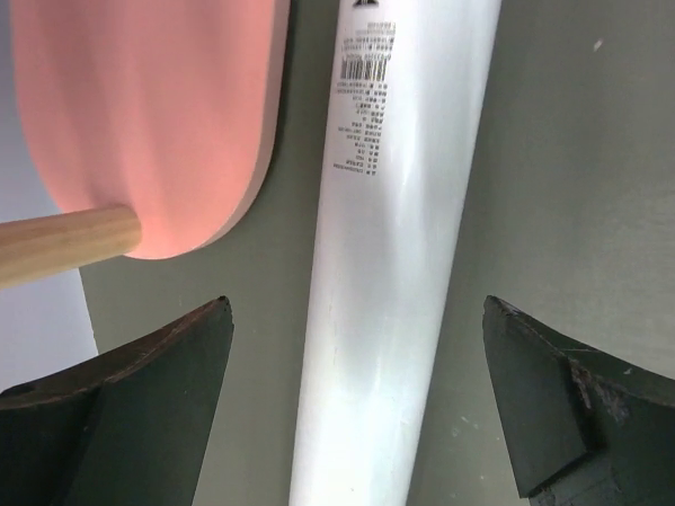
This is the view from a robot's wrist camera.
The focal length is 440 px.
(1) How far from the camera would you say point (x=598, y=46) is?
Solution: 187 millimetres
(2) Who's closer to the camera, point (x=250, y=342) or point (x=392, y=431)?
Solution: Point (x=392, y=431)
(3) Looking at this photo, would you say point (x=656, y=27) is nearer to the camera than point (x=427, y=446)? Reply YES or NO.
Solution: YES
